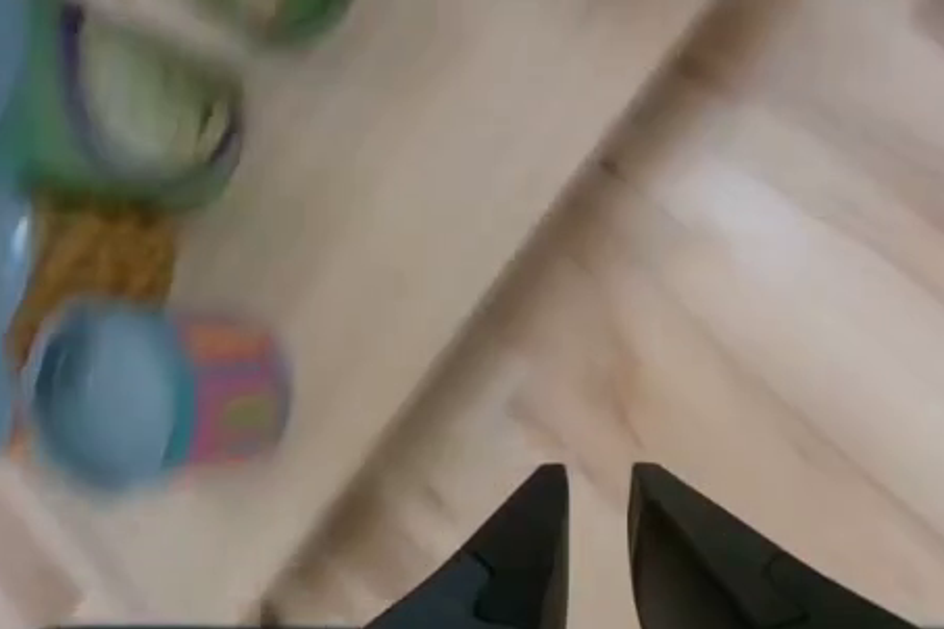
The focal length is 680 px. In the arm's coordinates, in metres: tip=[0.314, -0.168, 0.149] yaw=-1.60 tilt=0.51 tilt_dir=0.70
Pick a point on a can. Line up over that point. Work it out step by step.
Can: pixel (38, 86)
Going straight down, the gripper lands at: (709, 434)
Gap right in the image ≈ -0.173 m
Gap up in the image ≈ 0.103 m
Image right, in the arm's axes = (cos(yaw), sin(yaw)) = (cos(-1.60), sin(-1.60)) = (-0.029, -1.000)
Image up, in the arm's axes = (-sin(yaw), cos(yaw)) = (1.000, -0.029)
Move = gap right × image right + gap up × image up = -0.173 × (-0.029, -1.000) + 0.103 × (1.000, -0.029) = (0.108, 0.170) m
New position = tip + move = (0.314, -0.168) + (0.108, 0.170) = (0.422, 0.002) m
Length of the move = √(0.108² + 0.170²) = 0.201 m
Already lined up (within 0.02 m)? 0.201 ≥ 0.02, so no
